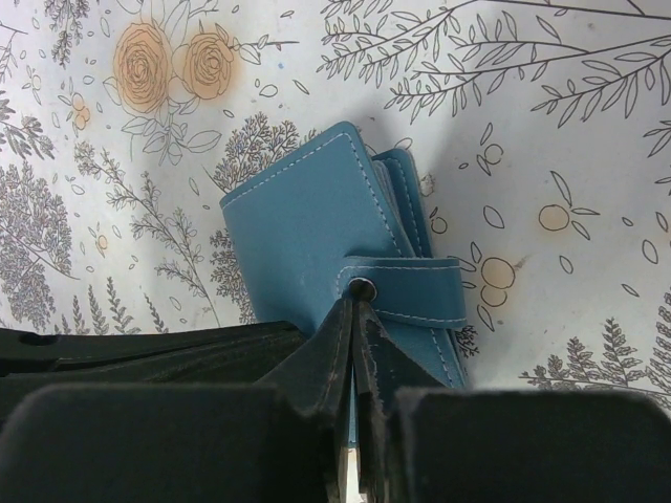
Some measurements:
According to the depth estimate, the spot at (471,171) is 0.14m from the camera.
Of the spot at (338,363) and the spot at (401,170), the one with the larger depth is the spot at (401,170).
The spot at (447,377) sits 0.14m from the camera.
